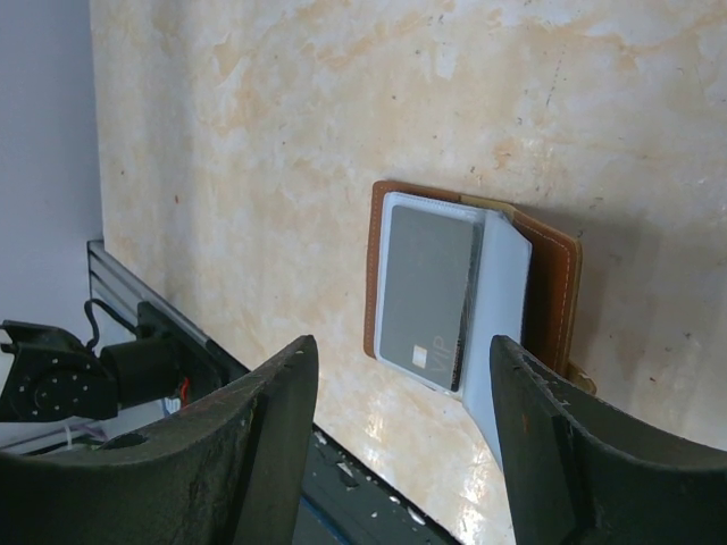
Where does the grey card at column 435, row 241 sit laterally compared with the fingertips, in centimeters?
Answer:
I need to move sideways to line up with the grey card at column 435, row 241, and the move is 1.3 cm right.
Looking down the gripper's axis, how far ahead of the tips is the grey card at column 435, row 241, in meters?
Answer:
The approach-axis offset between the TCP and the grey card at column 435, row 241 is 0.086 m.
